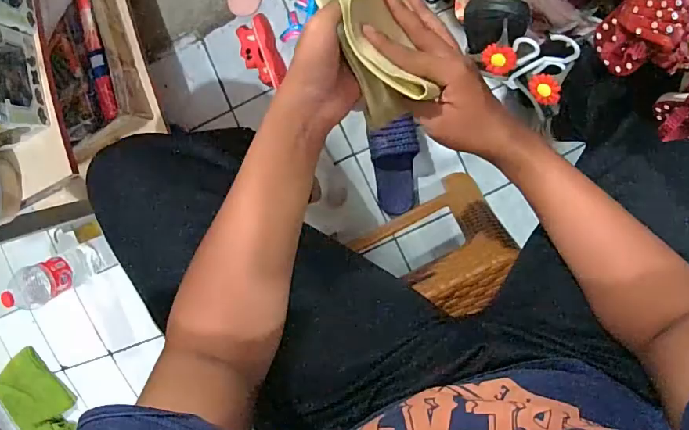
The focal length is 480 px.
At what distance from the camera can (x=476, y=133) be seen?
1.325 ft

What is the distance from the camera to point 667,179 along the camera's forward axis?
0.39 m

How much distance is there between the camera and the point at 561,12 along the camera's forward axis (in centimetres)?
53.0

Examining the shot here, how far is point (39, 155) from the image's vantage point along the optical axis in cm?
48.7

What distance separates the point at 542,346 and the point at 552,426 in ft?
0.45

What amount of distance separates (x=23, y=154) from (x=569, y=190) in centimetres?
59.5

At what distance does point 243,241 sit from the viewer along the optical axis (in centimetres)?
39.6

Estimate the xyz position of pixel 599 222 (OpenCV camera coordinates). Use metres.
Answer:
(0.216, 0.013, 0.371)

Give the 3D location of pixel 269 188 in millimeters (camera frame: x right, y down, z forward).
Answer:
(-64, -21, 405)

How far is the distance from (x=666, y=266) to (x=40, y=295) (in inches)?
42.76

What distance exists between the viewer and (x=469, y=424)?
301mm

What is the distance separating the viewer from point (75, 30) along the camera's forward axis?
62.4cm

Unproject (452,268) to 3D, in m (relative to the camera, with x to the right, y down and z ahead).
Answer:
(0.133, 0.068, 0.586)

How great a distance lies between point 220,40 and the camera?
3.103 feet

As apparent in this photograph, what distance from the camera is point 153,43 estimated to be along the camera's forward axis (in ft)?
3.20

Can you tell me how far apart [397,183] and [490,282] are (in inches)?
18.28
